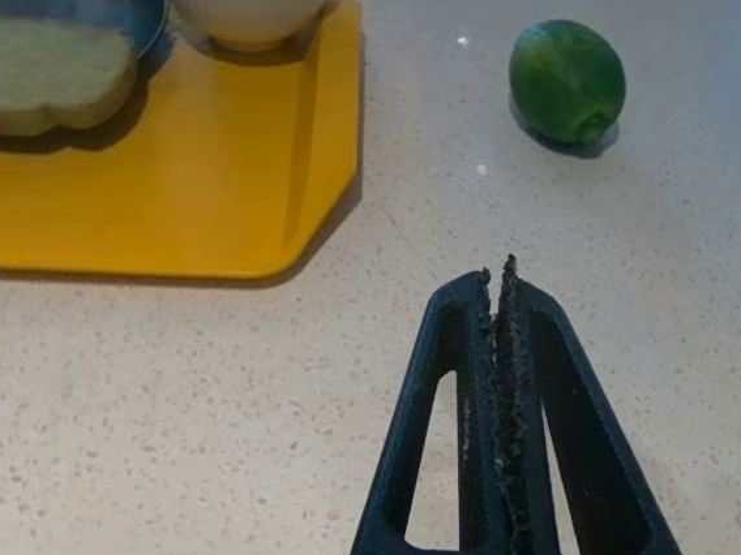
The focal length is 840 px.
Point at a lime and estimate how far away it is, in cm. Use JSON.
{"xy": [565, 60], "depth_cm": 49.2}
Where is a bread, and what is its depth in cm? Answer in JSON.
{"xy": [20, 77], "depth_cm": 46.7}
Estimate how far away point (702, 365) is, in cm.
42.9
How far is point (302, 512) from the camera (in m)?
0.359
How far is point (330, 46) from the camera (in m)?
0.524
